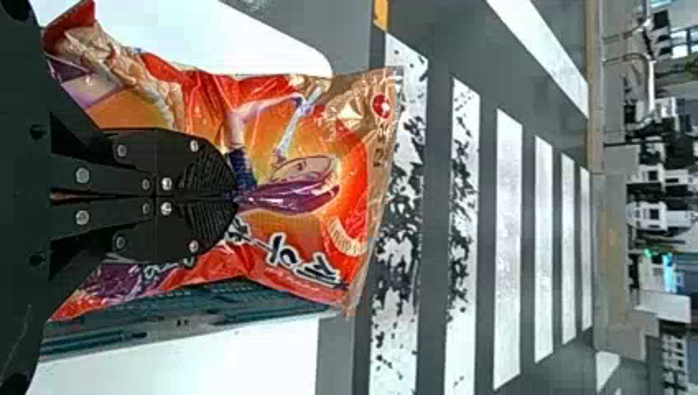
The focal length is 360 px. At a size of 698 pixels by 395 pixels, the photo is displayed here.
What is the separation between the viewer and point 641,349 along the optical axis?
16.115ft

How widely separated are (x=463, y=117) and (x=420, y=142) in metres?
0.605

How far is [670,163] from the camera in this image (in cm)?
751.5

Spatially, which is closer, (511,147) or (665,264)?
(511,147)

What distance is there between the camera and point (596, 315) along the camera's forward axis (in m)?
5.205

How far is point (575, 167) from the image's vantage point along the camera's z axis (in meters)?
4.702

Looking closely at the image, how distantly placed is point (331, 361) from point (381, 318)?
14.78 inches

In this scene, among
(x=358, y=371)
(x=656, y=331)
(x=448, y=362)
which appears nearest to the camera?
(x=358, y=371)

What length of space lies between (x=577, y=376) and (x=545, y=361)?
1.304 metres

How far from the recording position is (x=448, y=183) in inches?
92.70

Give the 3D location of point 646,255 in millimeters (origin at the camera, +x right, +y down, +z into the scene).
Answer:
(5875, 1192, 6994)

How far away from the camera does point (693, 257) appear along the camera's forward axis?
9860 millimetres

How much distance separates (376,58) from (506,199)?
1823 millimetres

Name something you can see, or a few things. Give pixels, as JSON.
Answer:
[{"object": "bag", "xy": [330, 155]}]

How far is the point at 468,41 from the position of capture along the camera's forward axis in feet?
8.628

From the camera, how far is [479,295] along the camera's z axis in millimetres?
2621

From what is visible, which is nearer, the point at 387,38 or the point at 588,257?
the point at 387,38

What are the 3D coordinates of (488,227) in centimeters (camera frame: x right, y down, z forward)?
(107.7, 25.0, 276.4)
